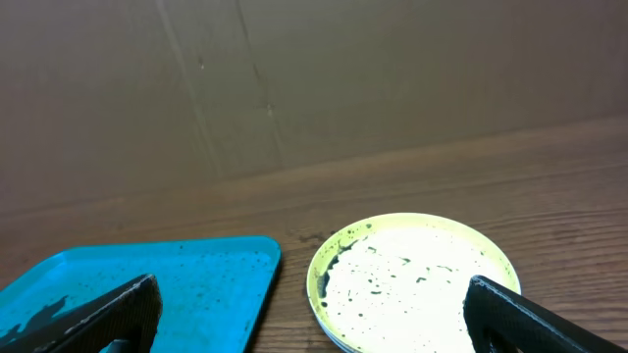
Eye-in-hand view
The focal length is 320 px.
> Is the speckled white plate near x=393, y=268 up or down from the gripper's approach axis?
down
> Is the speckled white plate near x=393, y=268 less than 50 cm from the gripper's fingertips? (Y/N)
Y
